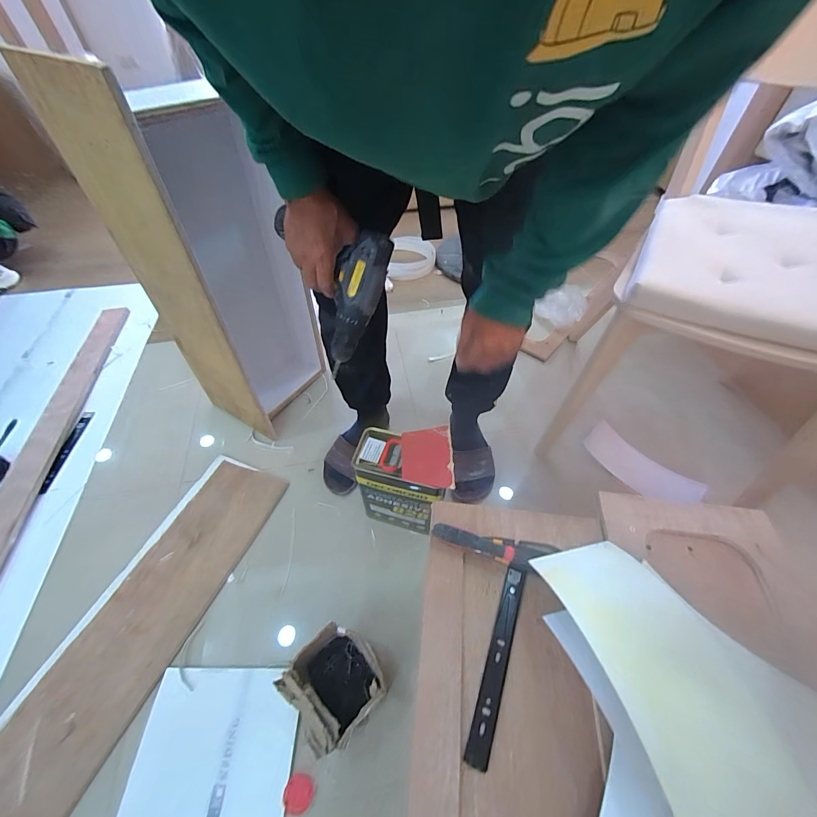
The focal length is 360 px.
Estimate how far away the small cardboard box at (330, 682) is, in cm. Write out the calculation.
Opposite edges: (375, 653), (304, 736)
Physical size ≈ 17.8 cm
Size in pixels = √((375 - 304)² + (736 - 653)²) = 109 px
Depth = focal length · physical size / size in pixels = 360 · 17.8 / 109 = 58.8 cm
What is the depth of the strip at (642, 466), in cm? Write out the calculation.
Opposite edges: (590, 432), (700, 502)
Physical size ≈ 30.5 cm
Size in pixels = √((700 - 590)² + (502 - 432)²) = 130 px
Depth = focal length · physical size / size in pixels = 360 · 30.5 / 130 = 84.5 cm
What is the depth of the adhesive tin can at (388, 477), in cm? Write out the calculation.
Opposite edges: (425, 429), (425, 535)
Physical size ≈ 20.8 cm
Size in pixels = 535 - 429 = 106 px
Depth = focal length · physical size / size in pixels = 360 · 20.8 / 106 = 70.6 cm
